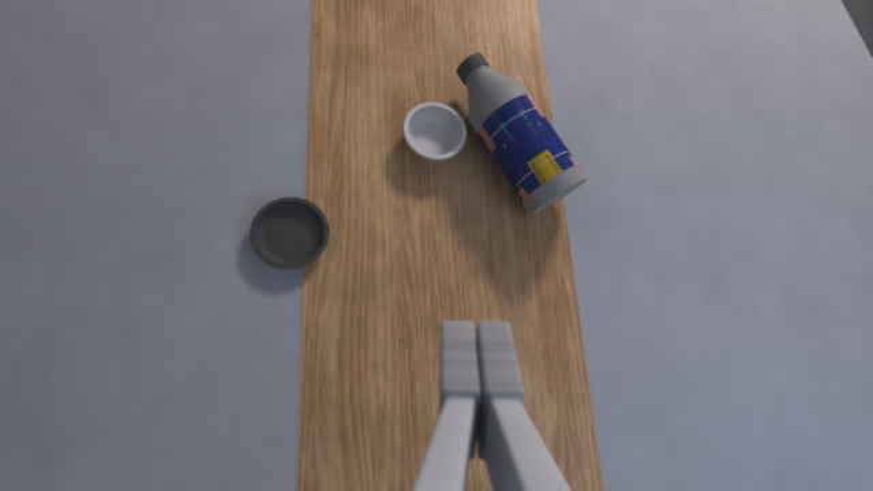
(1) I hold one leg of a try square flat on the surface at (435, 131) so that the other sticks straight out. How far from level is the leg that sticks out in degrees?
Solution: Roughly 89°
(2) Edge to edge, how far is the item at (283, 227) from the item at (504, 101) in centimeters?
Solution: Roughly 16.6 centimetres
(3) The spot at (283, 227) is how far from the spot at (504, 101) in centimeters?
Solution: Roughly 22.7 centimetres
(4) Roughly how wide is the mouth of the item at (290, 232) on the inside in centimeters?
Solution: Roughly 5.8 centimetres
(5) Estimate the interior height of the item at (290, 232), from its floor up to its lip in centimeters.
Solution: Roughly 0.8 centimetres
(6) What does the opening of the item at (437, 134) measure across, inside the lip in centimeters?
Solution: Roughly 5.3 centimetres
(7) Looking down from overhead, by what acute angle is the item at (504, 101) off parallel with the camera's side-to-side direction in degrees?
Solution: Roughly 58°
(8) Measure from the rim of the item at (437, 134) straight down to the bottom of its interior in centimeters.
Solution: Roughly 1.7 centimetres
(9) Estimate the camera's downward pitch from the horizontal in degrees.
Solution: Roughly 71°
